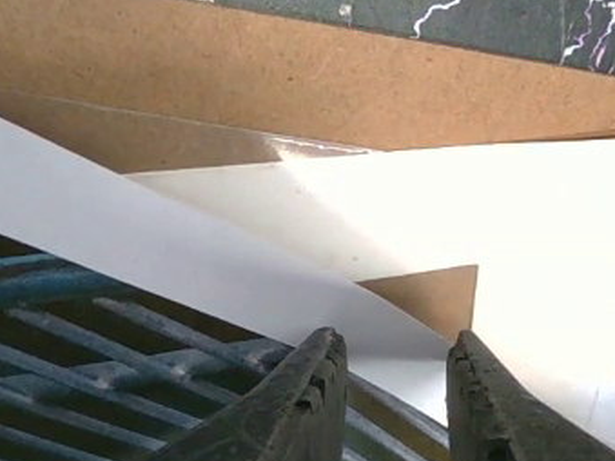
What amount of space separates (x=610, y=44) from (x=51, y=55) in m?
0.10

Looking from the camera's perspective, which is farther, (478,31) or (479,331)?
(479,331)

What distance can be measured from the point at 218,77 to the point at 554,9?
0.208ft

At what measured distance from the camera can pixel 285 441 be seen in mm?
91

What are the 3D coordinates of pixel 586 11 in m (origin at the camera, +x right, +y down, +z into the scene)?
(0.053, -0.041, 0.143)

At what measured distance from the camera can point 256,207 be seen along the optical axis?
0.13 meters

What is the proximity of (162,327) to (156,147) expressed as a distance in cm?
3.1

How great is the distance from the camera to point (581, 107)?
14.9 cm

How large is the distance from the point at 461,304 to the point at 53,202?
0.08 meters

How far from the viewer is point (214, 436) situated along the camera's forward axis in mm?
93

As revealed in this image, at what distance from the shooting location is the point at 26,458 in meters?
0.14

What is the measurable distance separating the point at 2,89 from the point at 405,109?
6.3cm

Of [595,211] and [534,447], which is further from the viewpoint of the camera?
[595,211]

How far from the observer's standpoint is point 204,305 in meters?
0.14

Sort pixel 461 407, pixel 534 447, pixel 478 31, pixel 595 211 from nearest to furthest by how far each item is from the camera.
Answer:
pixel 534 447 < pixel 461 407 < pixel 478 31 < pixel 595 211

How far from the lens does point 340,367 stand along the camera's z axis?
0.463 ft

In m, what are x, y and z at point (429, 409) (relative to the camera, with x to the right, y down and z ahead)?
(0.026, 0.038, 0.163)

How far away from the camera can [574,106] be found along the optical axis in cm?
14.8

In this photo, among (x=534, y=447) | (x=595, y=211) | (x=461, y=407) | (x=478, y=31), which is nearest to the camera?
(x=534, y=447)

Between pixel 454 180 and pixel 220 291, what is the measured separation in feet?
0.16

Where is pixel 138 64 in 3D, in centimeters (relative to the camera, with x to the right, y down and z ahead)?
(-2.4, -2.4, 12.0)

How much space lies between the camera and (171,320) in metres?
0.14

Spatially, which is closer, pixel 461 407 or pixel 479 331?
pixel 461 407
